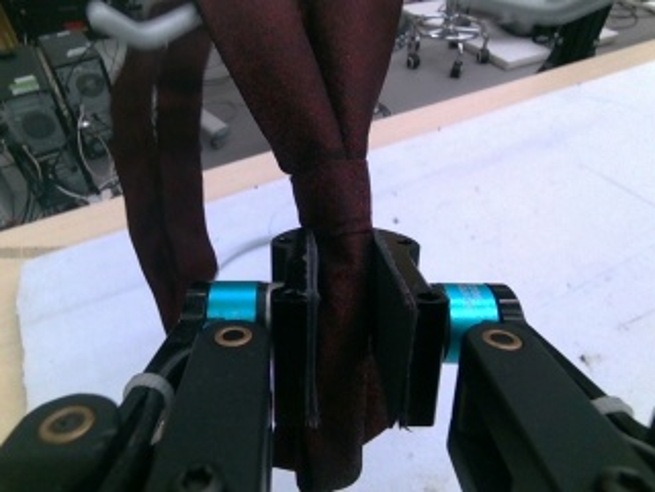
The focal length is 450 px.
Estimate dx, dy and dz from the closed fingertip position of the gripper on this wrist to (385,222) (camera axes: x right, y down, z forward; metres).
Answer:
(0.043, -0.026, 0.241)

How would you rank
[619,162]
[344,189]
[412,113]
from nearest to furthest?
[344,189], [619,162], [412,113]

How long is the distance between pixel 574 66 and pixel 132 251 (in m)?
0.600

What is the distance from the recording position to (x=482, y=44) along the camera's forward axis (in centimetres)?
215.3

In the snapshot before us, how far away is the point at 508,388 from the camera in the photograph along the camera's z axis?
0.062 metres

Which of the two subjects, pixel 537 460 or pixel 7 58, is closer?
pixel 537 460

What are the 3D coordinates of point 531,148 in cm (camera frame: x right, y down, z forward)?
(19.1, -9.2, 43.0)

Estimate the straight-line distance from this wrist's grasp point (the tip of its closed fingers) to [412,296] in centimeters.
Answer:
3.6

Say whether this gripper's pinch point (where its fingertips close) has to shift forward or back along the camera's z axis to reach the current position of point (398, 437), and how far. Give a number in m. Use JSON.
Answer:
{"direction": "forward", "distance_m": 0.121}

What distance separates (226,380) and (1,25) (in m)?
2.451

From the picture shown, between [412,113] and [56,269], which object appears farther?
[412,113]

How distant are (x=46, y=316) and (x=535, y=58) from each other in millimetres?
2303

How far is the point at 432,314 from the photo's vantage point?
79 mm

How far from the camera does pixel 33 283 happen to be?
301 mm

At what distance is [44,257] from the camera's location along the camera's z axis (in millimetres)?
319

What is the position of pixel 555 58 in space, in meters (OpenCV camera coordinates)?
(0.719, -0.592, 1.445)

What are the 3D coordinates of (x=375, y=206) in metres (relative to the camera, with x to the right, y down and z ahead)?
(0.039, -0.033, 0.369)

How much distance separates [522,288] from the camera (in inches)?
12.20

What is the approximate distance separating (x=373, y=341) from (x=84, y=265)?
0.932 ft

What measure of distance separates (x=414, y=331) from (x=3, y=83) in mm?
1478

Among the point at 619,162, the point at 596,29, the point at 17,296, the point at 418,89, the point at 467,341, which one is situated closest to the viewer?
the point at 467,341

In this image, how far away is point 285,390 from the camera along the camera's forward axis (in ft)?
0.274

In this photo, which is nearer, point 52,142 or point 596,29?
point 52,142

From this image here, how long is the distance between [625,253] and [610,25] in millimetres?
2786

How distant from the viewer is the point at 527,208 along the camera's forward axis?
370 mm

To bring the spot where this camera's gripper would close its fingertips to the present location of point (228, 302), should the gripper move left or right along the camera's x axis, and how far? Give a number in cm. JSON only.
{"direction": "left", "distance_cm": 2.1}

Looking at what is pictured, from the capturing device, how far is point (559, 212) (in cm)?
36.6
